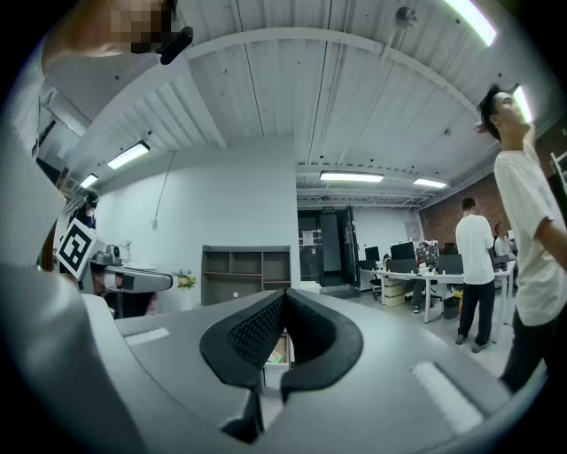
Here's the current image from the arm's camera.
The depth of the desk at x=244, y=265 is 1.3 meters.
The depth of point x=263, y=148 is 1.7 meters.
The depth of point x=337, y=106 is 1.3 meters.
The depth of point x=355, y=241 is 3.4 meters.
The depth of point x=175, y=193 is 1.5 meters.
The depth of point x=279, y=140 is 1.7 meters.
